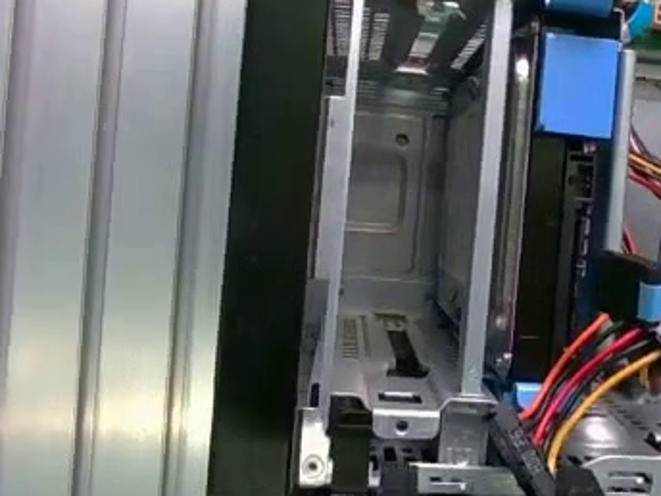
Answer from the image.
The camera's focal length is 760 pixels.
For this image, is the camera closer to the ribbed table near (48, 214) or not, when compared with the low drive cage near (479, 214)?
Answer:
no
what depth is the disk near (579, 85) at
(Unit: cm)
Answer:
About 19.2cm.
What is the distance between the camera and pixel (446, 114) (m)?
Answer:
0.344m or so.
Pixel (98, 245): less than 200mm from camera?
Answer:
no
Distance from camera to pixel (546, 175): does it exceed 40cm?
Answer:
no
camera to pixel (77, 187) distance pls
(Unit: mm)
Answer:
I'd say 357mm.
